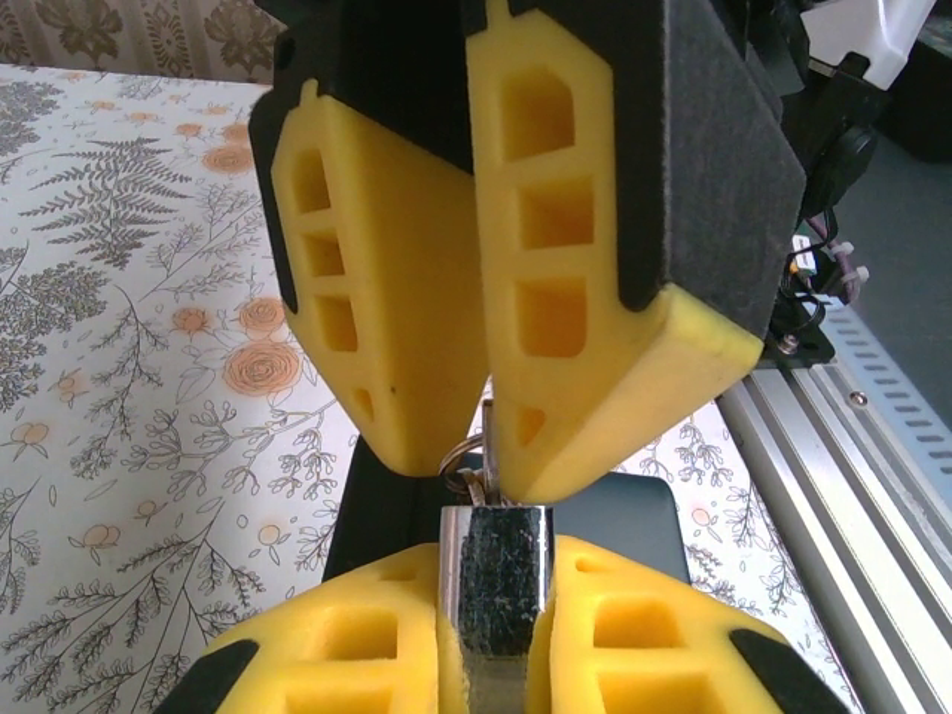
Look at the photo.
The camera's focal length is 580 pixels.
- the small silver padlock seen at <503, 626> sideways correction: Right: 1 millimeter.
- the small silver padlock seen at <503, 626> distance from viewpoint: 69 millimeters.
